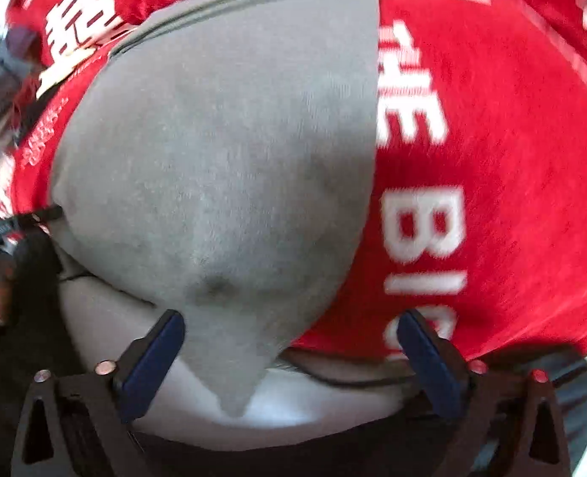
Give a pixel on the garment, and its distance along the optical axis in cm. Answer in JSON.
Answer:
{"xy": [221, 161], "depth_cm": 14.7}

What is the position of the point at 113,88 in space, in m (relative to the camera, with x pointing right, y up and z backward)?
(-0.171, 0.143, -0.175)

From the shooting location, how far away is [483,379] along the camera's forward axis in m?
0.058

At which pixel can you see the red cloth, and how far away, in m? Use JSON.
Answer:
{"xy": [509, 161], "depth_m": 0.110}

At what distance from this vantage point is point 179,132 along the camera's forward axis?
0.154m

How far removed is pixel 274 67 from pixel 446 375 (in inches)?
7.17

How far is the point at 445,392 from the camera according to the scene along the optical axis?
0.213ft

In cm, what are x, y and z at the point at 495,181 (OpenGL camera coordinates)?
(11.5, 3.2, -11.4)

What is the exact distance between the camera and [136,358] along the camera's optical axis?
0.240ft

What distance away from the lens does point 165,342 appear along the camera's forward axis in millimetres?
92

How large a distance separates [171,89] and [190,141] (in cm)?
5.2

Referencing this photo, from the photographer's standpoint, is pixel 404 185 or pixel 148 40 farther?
pixel 148 40

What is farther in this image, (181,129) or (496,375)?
(181,129)

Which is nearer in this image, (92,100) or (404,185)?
(404,185)

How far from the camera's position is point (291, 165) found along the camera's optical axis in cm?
14.1

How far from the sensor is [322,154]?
0.458 ft

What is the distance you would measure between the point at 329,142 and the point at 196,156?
0.082 m

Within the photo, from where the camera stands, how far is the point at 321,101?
0.139m

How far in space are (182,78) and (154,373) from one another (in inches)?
7.33

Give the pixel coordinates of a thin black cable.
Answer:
(351,384)
